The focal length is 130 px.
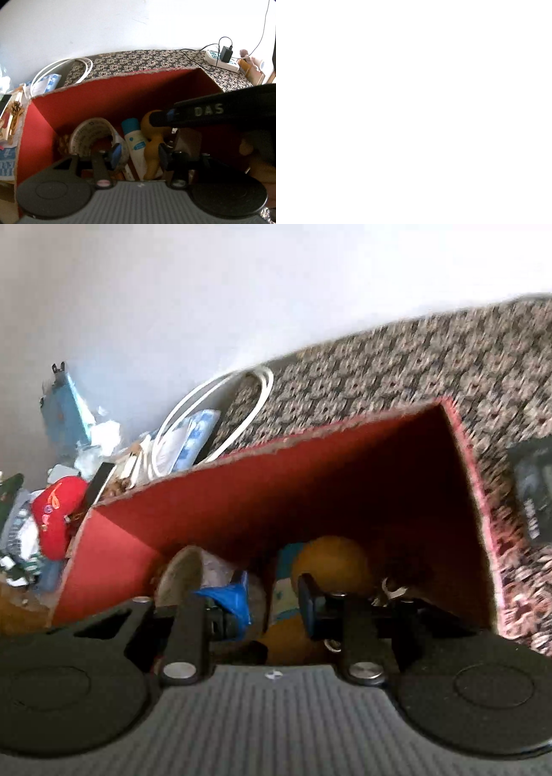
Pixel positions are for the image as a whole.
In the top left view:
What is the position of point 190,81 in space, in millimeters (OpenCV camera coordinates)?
(88, -60, 218)

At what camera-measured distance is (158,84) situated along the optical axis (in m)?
0.20

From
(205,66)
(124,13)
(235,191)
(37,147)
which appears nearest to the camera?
(235,191)

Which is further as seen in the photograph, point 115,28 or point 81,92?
point 115,28

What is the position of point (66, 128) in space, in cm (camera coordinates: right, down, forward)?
(-13.9, 2.4, 20.5)

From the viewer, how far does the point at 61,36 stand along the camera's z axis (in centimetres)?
35.4

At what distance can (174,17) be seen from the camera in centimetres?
40.2

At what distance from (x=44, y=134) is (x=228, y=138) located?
28.9 cm

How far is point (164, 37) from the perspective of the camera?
0.47m

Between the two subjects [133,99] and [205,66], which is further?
[205,66]

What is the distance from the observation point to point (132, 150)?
0.690ft

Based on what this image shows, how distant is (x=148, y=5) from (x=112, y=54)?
0.25 metres

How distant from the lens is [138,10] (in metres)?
0.36

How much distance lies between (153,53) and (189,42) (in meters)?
0.20

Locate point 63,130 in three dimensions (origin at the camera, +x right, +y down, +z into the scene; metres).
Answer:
(-0.148, 0.029, 0.205)

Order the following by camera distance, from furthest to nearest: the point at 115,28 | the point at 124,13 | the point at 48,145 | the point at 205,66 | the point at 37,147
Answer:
the point at 205,66
the point at 115,28
the point at 124,13
the point at 48,145
the point at 37,147

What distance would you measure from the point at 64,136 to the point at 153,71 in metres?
0.19

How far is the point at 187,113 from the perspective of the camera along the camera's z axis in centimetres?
8.0

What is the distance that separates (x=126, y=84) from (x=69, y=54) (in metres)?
0.42

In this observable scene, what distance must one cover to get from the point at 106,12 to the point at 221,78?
496 millimetres

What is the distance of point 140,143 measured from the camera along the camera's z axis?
218mm

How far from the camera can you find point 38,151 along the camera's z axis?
0.13 m

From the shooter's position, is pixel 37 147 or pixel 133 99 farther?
pixel 133 99
